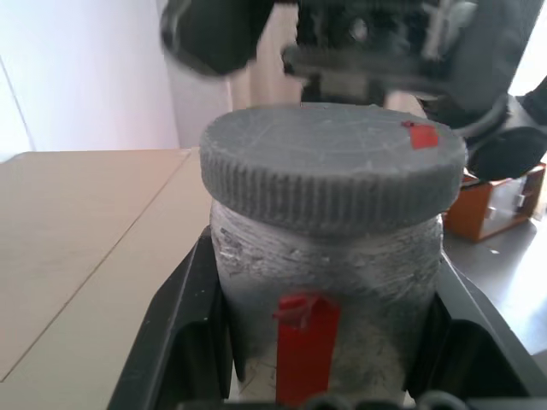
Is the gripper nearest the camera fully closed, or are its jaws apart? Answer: jaws apart
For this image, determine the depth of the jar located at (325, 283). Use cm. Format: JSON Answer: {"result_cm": 5.5}
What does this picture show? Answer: A close-up of a jar with a grey ridged lid and red tape on it, between black gripper fingers, with black robotic hardware above and a pale tabletop behind.
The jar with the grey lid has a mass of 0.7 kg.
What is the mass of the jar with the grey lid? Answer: 0.7 kg
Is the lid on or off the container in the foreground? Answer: on
